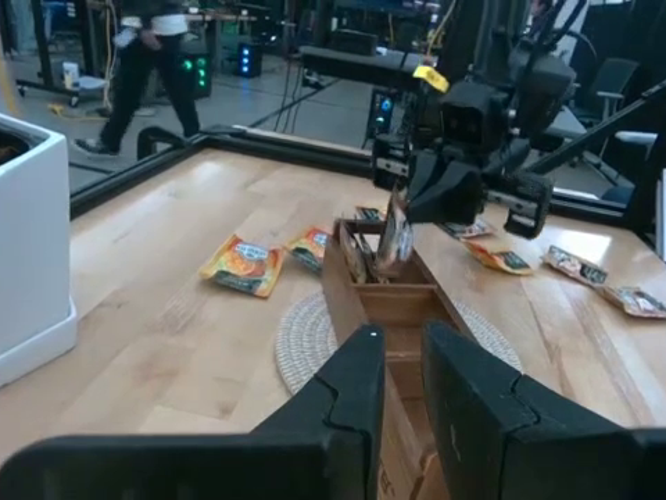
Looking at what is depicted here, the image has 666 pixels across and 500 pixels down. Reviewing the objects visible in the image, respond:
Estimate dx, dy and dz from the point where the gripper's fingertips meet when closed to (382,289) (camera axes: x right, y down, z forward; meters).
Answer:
(0.022, 0.010, 0.237)

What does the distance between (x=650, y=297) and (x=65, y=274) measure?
1.858ft

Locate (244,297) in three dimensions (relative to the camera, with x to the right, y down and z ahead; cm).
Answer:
(-7.8, 4.3, 40.5)

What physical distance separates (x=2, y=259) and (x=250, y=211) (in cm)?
32.4

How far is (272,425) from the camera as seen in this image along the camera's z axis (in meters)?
0.060

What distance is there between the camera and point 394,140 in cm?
45.2

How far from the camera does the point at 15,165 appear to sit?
245mm

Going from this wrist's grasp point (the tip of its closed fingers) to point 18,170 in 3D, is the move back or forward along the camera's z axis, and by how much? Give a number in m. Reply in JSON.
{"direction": "forward", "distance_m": 0.138}

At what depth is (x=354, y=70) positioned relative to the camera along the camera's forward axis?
3.815ft

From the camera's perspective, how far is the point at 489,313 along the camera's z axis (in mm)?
433

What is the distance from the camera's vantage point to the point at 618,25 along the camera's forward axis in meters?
3.071

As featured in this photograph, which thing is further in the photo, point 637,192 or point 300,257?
point 637,192

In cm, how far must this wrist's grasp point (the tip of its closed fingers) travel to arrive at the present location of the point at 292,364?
24.1

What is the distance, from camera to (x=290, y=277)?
444 millimetres

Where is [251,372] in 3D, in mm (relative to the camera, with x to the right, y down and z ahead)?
(-58, 88, 325)

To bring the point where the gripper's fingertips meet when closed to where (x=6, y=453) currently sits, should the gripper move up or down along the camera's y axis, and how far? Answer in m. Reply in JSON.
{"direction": "down", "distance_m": 0.090}

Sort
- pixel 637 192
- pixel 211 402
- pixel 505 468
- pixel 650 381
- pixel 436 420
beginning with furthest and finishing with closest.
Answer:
pixel 637 192 → pixel 650 381 → pixel 211 402 → pixel 436 420 → pixel 505 468

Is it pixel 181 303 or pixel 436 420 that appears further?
pixel 181 303

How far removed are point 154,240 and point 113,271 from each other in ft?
0.215

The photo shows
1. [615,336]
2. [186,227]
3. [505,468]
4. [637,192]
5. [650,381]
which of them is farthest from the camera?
[637,192]

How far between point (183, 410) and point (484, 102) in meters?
0.334

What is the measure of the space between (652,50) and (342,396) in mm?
3884

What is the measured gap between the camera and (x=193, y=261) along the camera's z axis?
17.50 inches

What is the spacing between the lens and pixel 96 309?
36.2 centimetres

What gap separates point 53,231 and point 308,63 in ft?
3.396

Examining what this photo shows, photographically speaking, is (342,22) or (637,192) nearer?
(637,192)

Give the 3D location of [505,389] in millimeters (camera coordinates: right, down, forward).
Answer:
(27, 22, 68)
